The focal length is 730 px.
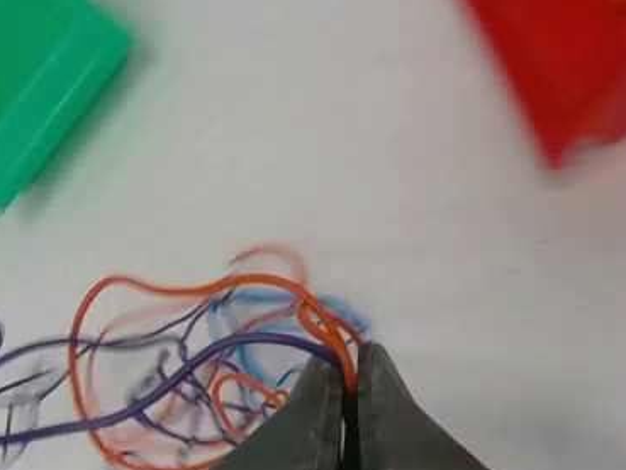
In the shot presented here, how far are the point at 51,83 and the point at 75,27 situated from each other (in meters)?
0.03

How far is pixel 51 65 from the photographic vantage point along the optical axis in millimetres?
388

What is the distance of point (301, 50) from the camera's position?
1.234 ft

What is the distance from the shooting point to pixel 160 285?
14.49 inches

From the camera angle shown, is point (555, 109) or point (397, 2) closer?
point (555, 109)

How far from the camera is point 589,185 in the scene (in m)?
0.29

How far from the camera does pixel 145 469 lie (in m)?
0.34

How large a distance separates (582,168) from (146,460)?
0.762 feet

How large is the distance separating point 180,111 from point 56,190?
0.283ft

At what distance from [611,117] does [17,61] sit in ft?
1.17

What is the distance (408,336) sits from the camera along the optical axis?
303mm

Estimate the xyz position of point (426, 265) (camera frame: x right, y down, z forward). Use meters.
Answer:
(0.048, 0.013, 0.309)

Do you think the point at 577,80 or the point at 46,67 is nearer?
the point at 577,80

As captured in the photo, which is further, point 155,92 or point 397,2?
point 155,92

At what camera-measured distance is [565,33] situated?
311 mm

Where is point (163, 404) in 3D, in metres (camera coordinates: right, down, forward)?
(-0.070, 0.079, 0.344)

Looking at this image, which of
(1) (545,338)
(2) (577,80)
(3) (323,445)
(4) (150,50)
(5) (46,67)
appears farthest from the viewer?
(4) (150,50)

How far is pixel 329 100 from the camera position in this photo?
1.176ft

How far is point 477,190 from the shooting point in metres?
0.31

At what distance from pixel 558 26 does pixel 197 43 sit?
0.19m

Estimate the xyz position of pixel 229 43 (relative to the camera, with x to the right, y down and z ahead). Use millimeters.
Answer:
(-44, -102, 399)

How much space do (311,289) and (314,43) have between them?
0.13 m

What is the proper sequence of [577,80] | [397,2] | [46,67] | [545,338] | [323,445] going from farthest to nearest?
[46,67] > [397,2] > [545,338] > [577,80] > [323,445]
